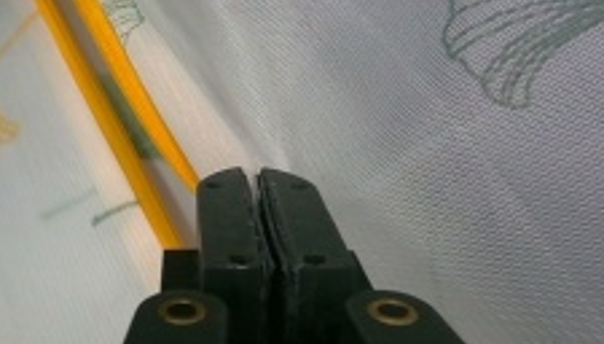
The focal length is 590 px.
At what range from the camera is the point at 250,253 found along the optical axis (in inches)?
3.11

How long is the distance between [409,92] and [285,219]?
3.95 inches

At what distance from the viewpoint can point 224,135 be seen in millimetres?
169

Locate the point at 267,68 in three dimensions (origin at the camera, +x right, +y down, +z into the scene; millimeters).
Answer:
(-11, -31, 178)

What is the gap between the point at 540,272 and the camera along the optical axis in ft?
0.503

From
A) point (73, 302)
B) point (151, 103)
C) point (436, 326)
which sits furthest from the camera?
point (151, 103)

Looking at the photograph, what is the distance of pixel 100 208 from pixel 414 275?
8.5 cm

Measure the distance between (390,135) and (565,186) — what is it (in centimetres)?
4.6

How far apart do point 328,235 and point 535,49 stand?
12.8cm

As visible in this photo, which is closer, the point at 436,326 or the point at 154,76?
the point at 436,326

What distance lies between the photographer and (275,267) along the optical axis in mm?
84

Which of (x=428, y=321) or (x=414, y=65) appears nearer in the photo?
(x=428, y=321)

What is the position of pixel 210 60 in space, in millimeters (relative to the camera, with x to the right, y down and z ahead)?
(-29, -35, 180)

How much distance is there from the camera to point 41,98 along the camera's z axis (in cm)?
17.4

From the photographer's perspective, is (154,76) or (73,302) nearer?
(73,302)

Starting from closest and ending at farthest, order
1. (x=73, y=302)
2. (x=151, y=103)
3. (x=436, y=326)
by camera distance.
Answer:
(x=436, y=326) → (x=73, y=302) → (x=151, y=103)

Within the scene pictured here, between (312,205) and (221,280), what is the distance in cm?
2.3

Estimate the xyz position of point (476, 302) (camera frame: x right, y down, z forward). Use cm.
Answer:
(4.1, 3.1, 14.8)

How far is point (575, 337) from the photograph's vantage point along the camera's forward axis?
0.479 feet

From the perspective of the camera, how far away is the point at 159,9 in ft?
0.627

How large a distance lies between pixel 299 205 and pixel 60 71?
12.2cm

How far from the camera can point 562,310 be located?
5.86 inches

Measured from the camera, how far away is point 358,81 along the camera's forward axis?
179 mm
